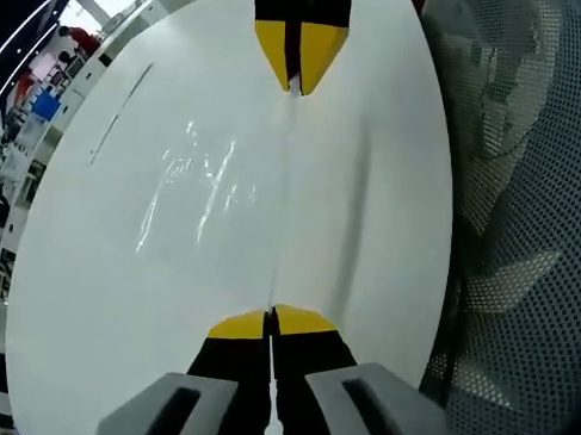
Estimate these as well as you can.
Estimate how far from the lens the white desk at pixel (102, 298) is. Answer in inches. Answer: 9.6 in
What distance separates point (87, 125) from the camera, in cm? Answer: 53.6 cm
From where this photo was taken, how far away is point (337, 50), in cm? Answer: 12.5 cm
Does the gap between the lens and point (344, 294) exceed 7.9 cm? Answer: yes
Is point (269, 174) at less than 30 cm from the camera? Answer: yes
